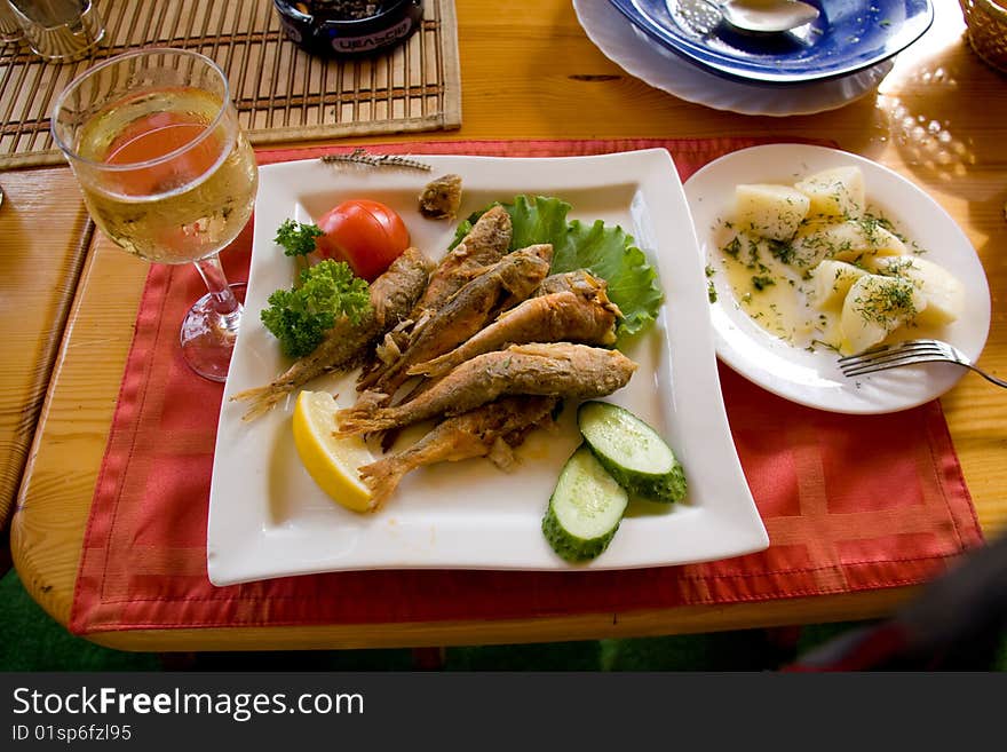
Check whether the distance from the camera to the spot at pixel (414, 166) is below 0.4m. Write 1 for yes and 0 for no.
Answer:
0
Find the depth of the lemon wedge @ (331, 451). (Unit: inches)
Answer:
Maybe 18.0in.
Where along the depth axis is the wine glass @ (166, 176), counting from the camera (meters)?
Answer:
0.425m or so.
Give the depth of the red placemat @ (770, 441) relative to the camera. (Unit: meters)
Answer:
That's 0.502m.
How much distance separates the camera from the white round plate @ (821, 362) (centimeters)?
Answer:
The depth is 51.6cm.
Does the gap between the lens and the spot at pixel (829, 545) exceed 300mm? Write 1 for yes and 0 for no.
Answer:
1
